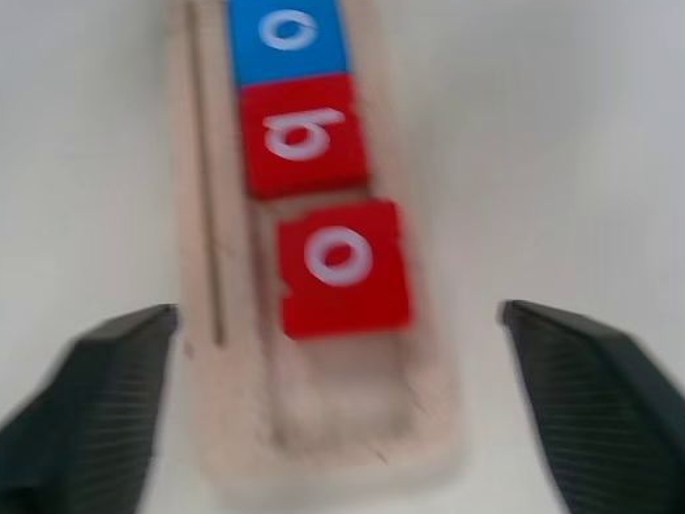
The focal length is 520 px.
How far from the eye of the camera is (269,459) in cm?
11.5

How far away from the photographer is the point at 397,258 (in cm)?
11.3

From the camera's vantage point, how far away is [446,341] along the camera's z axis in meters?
0.124

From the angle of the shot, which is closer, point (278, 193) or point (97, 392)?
point (97, 392)

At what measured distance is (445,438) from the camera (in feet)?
0.385

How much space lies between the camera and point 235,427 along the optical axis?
0.385 ft

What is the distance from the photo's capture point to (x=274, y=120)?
0.126 metres

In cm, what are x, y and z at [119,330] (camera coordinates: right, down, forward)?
(-3.5, 1.1, 7.8)

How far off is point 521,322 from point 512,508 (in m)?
0.046

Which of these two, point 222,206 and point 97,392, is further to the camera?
point 222,206

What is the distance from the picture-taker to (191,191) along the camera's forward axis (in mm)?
132

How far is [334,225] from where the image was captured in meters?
0.116

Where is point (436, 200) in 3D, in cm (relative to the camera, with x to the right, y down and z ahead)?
(2.4, -1.5, 13.5)

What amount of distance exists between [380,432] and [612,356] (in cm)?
6.1

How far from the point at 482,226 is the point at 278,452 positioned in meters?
0.075

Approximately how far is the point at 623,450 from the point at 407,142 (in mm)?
94

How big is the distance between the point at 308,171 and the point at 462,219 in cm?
4.2

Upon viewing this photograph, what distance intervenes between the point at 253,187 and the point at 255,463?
0.064 m

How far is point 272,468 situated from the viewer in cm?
11.5

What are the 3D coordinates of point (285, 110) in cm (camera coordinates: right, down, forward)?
(-1.4, -3.6, 12.7)
